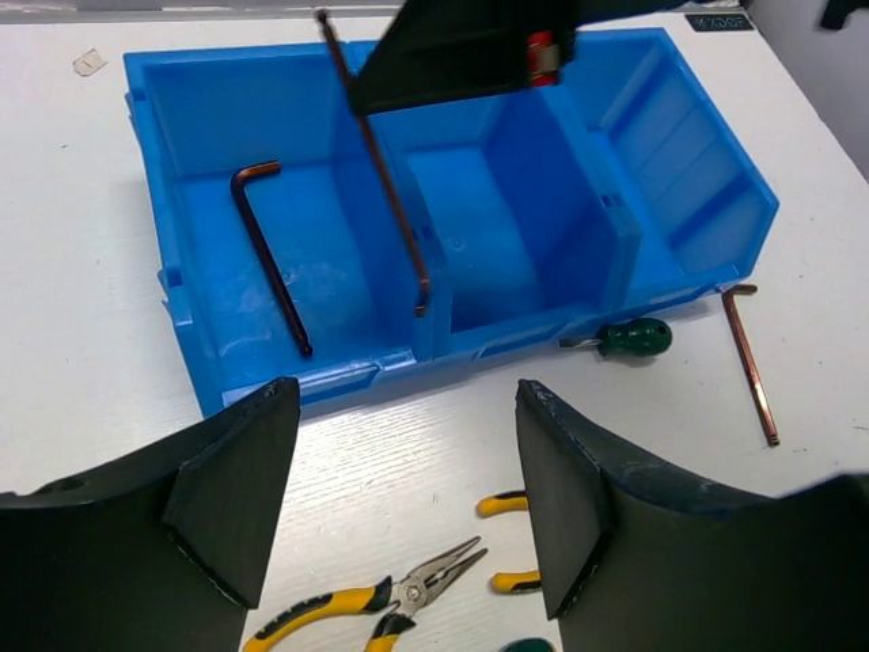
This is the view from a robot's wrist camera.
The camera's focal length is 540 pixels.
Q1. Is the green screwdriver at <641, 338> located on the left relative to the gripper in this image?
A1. no

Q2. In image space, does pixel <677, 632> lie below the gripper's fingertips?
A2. yes

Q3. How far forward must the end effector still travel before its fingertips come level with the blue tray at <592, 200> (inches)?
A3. 9.5 in

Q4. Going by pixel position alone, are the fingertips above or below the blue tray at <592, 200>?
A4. below

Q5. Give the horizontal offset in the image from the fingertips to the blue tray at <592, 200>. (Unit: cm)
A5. 12.7 cm to the right

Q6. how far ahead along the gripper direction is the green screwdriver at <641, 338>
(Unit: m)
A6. 0.197 m

